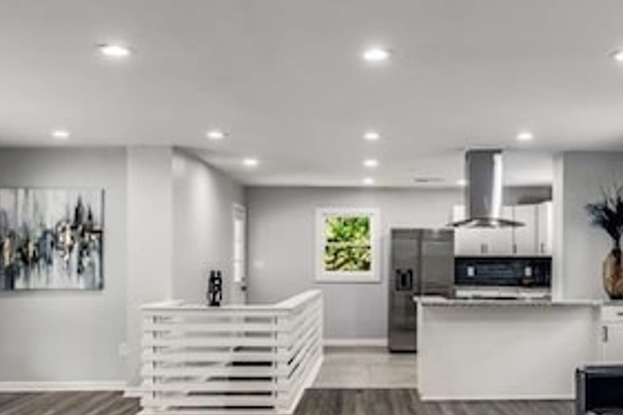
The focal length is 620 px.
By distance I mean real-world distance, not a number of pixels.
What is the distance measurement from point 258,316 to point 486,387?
2274 millimetres

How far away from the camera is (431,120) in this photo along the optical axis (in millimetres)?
4901

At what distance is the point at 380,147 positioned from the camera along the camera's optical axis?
6.10m

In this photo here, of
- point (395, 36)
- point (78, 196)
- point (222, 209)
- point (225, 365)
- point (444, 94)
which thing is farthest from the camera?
point (222, 209)

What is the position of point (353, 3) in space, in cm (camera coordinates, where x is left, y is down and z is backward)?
(-19, -85, -268)

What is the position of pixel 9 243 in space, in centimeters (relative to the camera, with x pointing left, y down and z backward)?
(296, 38, -650)

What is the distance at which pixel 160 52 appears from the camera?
11.4ft

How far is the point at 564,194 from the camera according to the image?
6058mm

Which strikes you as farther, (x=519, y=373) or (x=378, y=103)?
(x=519, y=373)

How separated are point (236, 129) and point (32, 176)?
2443mm

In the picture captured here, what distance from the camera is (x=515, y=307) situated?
5.71m

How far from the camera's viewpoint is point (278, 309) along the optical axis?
216 inches

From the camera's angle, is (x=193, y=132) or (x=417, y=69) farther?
(x=193, y=132)

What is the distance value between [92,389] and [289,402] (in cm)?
213

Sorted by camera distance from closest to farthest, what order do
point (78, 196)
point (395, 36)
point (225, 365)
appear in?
point (395, 36) < point (225, 365) < point (78, 196)

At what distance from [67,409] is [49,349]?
99 cm

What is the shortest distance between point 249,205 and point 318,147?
385 cm

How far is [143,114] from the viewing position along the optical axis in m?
4.96

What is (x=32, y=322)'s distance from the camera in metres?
6.45

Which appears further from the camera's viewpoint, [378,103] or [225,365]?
[225,365]

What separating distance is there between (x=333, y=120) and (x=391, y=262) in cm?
447

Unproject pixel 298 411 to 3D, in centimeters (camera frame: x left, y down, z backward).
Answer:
(10, 181, -541)

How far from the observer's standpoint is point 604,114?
4495 mm
